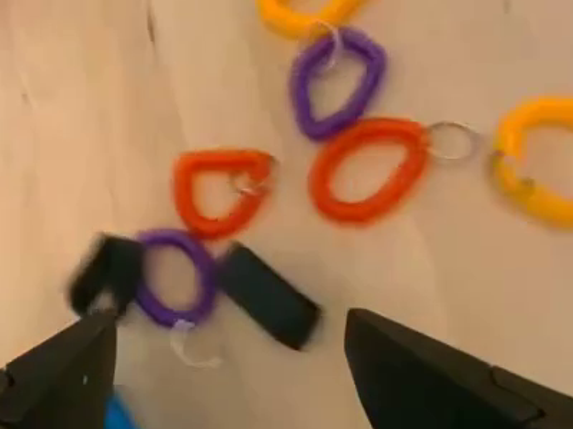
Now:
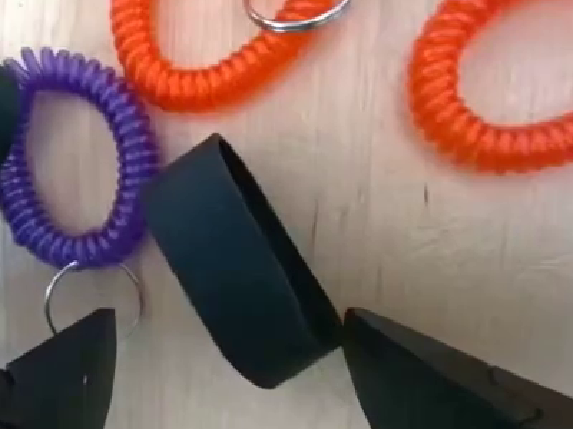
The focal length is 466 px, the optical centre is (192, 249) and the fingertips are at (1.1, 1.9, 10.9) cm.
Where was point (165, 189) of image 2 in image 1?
[221, 268]
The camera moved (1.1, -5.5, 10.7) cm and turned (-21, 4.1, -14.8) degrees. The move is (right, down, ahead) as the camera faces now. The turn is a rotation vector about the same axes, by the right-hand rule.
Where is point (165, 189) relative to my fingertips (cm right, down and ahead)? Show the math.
In image 1: (221, 268)
Lens distortion: small
With the camera's turn undone = (221, 268) rotated by (21, -4.1, 14.8) degrees = (205, 97)
Shift in y = 97 − 189 = -92 px
Pixels from centre = 97 − 249 = -152 px
Depth = (focal length × move down − pixels from centre × move ahead) ÷ shift = (466 × (-5.5) − (-152) × 10.7) ÷ (-92) = (-2563 − (-1626.4)) ÷ (-92) = -936.6 ÷ (-92) = 10.2 cm
Right of the camera = (x − centre x) × depth ÷ focal length = (165 − 192) × 10.2 ÷ 466 = -0.6 cm
Down from the camera = (y − centre y) × depth ÷ focal length = (189 − 249) × 10.2 ÷ 466 = -1.3 cm
From the fingertips = (right, down, depth) − fingertips = (-0.6, -1.3, 10.2) − (1.1, 1.9, 10.9) = (-1.7, -3.2, -0.7) cm
Between the fingers? no
